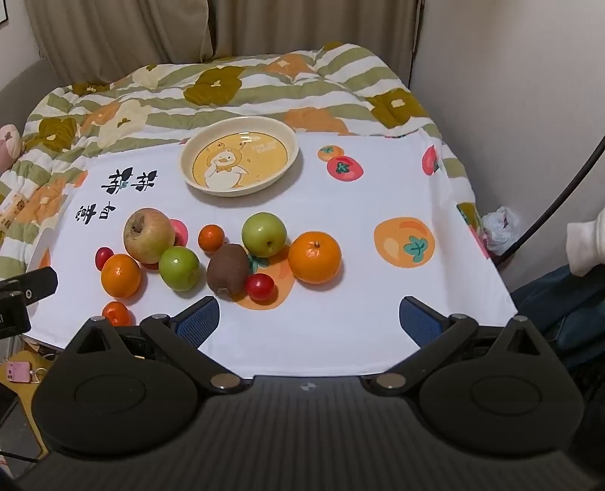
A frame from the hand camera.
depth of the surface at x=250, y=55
1219 millimetres
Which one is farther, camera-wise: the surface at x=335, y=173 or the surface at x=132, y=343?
the surface at x=335, y=173
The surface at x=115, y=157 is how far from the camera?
483 millimetres
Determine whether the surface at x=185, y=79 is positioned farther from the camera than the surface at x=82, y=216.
yes
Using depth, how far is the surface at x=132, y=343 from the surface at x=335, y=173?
405 millimetres
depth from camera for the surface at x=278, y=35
1157 millimetres
